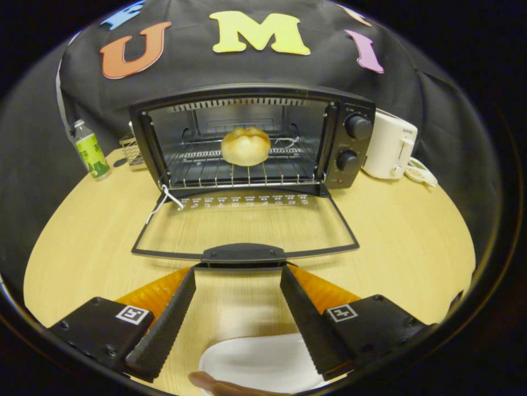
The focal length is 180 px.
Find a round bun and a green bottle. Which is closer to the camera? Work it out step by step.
Round bun: at (246, 142), depth ~ 21.2 cm
Green bottle: at (90, 160), depth ~ 30.5 cm
Compare the depths: 21.2 < 30.5
Answer: round bun
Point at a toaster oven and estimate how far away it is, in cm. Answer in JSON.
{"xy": [314, 120], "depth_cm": 21.5}
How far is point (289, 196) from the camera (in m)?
0.271
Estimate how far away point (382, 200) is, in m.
0.242
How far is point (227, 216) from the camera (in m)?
0.248
